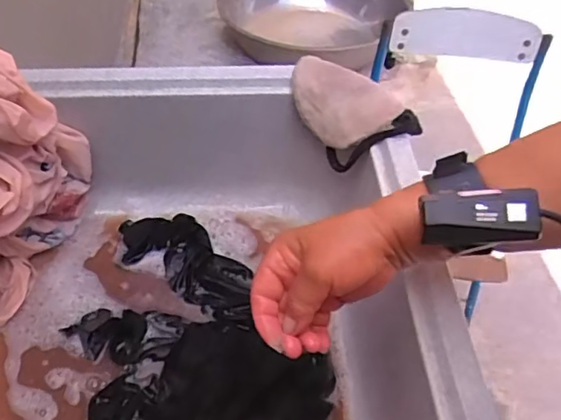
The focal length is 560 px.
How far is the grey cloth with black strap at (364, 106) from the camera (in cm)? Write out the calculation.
Endpoints: (292, 97), (414, 97)
True size ≈ 13.3 cm
Size in the image = 414 - 292 = 122 px
Distance = focal length * true size / size in the image = 560 * 13.3 / 122 = 61.0 cm
